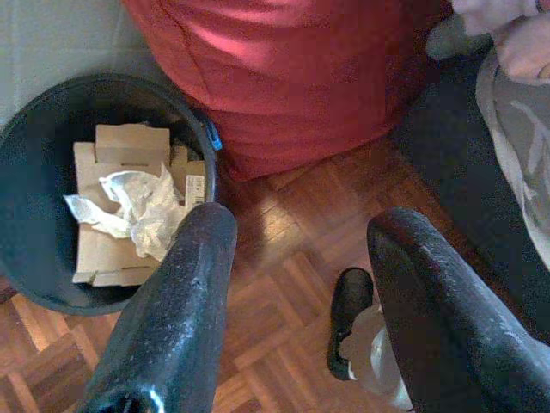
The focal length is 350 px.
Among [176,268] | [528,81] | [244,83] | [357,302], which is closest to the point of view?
[176,268]

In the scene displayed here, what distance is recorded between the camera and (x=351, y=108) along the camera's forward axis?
0.54 meters

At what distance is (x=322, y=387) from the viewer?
0.63 metres

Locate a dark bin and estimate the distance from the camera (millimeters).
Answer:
[52, 206], 519 millimeters

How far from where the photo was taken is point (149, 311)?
6.0 centimetres

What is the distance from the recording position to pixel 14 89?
40.8 cm

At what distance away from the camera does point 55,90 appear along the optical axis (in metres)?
0.43

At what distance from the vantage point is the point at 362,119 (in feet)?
1.90

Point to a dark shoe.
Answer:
(349,306)

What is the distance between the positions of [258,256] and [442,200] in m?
0.36

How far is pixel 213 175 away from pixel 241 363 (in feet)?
1.35

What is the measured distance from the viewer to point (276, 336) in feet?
2.13

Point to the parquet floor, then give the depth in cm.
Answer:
[275,292], 66.1 cm

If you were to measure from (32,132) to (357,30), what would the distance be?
435 millimetres

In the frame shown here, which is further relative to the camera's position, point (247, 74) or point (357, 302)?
point (357, 302)

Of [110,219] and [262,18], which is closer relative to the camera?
[262,18]

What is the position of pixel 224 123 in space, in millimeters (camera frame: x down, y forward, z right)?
(-113, 471, -66)

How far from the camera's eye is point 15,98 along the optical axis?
418 millimetres

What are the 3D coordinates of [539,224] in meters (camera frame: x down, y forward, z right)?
(0.023, 0.415, 0.326)

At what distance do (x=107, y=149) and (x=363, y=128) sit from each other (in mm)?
412
